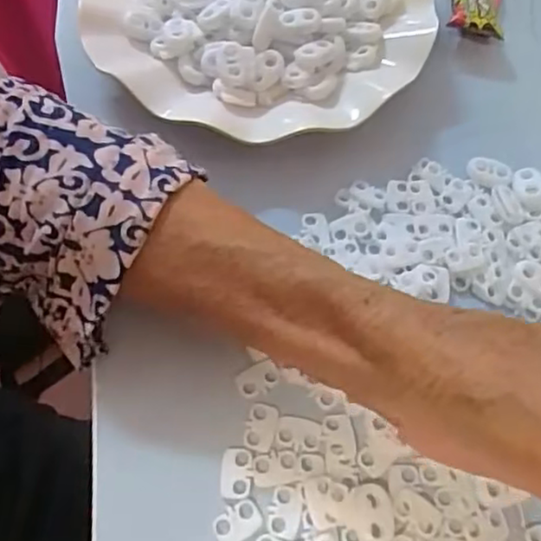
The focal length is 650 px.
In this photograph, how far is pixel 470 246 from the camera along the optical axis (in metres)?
0.300

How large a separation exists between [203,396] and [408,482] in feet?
0.290

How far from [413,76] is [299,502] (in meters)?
0.205

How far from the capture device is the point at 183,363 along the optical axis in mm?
280

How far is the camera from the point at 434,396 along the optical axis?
7.83 inches

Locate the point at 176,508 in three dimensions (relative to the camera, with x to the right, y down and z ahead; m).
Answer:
(-0.036, 0.090, 0.257)

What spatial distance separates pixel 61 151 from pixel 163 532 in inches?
5.89

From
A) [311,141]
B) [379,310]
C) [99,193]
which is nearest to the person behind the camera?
[379,310]

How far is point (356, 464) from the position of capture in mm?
265

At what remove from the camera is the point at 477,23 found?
1.136ft

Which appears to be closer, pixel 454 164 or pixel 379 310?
pixel 379 310

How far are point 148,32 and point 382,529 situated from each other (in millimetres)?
254

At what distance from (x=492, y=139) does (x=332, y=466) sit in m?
0.189

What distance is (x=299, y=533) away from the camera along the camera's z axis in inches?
9.98

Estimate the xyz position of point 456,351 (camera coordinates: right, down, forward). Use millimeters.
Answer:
(56, 24, 197)

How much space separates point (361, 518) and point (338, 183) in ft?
0.486

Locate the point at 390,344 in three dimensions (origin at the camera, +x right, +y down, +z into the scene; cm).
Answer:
(3.7, 2.3, 20.5)

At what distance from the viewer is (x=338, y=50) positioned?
329 mm

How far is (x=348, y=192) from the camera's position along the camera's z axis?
12.30 inches

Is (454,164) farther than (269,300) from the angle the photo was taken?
Yes

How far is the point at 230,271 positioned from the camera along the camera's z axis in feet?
0.762

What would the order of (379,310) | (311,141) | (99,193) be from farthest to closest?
1. (311,141)
2. (99,193)
3. (379,310)

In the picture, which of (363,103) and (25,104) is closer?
(25,104)
